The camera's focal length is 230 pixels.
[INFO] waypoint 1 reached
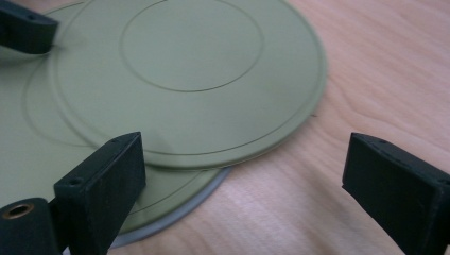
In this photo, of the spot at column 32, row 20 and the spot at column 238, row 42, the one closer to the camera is the spot at column 32, row 20.
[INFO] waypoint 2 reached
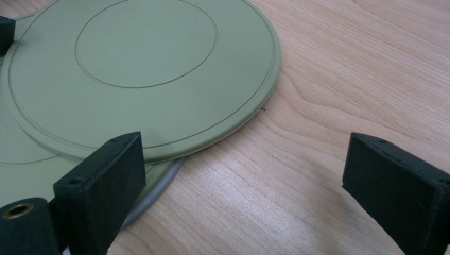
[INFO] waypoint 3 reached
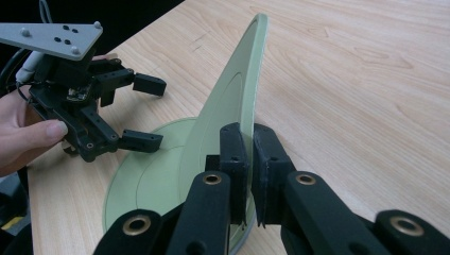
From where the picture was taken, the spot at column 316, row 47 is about 283 millimeters away.
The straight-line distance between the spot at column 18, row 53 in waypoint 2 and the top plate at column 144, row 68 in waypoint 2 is 75 millimeters.
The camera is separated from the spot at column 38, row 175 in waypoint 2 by 92 millimeters.
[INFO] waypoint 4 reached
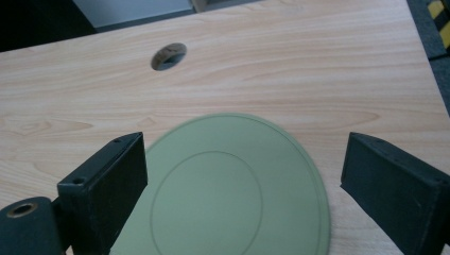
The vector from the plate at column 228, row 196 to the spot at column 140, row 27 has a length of 307 millimeters.
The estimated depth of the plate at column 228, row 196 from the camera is 160 millimeters.
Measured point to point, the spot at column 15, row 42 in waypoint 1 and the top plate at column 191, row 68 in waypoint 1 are 87 millimeters apart.
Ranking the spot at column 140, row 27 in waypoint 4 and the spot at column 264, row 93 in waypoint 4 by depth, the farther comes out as the spot at column 140, row 27 in waypoint 4.
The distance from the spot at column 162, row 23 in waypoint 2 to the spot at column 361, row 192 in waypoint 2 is 136 millimeters.
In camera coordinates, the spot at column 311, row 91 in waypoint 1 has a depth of 129 millimeters.
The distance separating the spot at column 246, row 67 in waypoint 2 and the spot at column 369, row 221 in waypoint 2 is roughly 94 millimeters.
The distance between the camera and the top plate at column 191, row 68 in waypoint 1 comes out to 133 millimeters.
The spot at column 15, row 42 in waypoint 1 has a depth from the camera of 114 millimeters.
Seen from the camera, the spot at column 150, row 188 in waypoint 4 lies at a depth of 182 millimeters.
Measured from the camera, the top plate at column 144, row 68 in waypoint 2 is 127 millimeters away.
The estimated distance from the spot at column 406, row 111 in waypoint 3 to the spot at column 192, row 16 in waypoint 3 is 363 millimeters.
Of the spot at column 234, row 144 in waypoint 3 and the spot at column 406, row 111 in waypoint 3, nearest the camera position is the spot at column 234, row 144 in waypoint 3.
